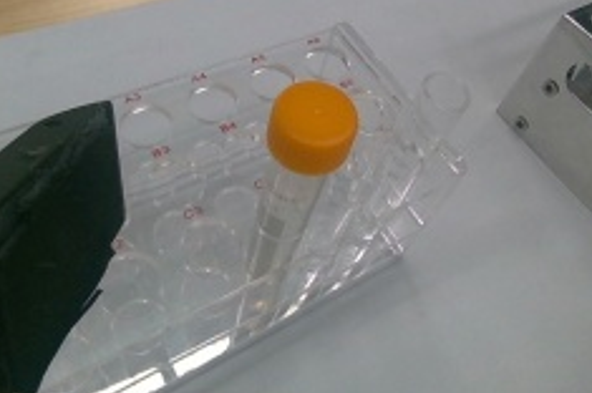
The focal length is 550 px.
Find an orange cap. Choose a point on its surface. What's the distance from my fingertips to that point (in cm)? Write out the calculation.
Where the fingertips would meet: at (350, 154), depth ≈ 11.4 cm
Orange cap: at (313, 112), depth ≈ 12.7 cm
Forward = object depth - fingertip depth = 12.7 - 11.4 = 1.3 cm
Right of the fingertips ≈ -0.7 cm
Down from the fingertips ≈ -0.9 cm
Straight-line distance = sqrt(forward^2 + right^2 + down^2) = sqrt(1.3^2 + (-0.7)^2 + (-0.9)^2) = 1.7 cm
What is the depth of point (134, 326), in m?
0.144
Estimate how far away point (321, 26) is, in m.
0.329
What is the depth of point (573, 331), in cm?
23.6
